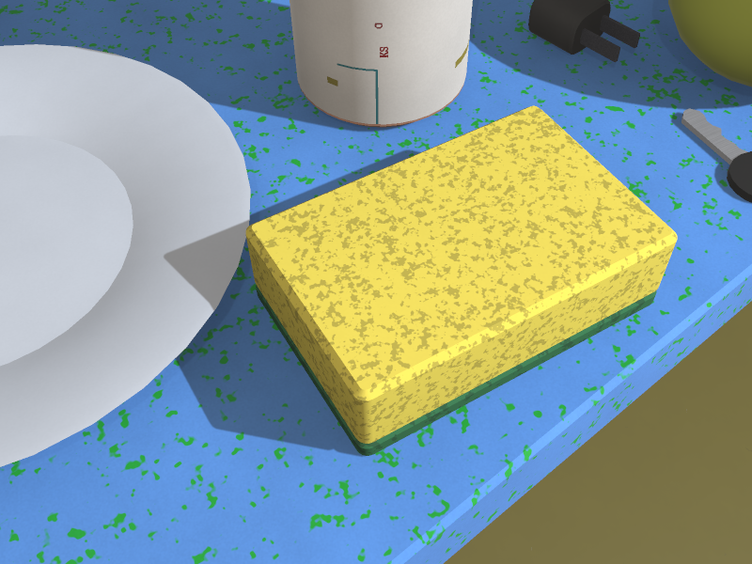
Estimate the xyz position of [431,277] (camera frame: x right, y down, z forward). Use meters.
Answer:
(0.015, -0.001, 0.240)

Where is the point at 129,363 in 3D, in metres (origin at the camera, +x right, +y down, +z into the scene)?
(-0.070, 0.023, 0.246)

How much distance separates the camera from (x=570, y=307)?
24.2cm

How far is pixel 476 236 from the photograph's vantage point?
249 mm

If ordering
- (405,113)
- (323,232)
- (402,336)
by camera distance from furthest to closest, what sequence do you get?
(405,113) → (323,232) → (402,336)

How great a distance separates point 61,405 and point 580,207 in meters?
0.157

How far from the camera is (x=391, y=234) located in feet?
0.820

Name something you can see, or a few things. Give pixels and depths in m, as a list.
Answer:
- charger [580, 26]: 0.340 m

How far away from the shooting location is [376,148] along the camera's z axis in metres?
0.319

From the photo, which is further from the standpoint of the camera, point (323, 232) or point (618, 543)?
point (618, 543)

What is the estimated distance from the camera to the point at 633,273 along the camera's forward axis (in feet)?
0.816

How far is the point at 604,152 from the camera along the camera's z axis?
0.317 meters

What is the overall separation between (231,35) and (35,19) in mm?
86

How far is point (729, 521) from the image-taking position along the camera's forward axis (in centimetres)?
117.1

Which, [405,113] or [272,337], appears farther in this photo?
[405,113]

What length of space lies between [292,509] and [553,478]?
103.8 centimetres

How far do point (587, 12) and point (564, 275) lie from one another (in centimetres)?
14.6

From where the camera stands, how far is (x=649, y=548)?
1.149 metres
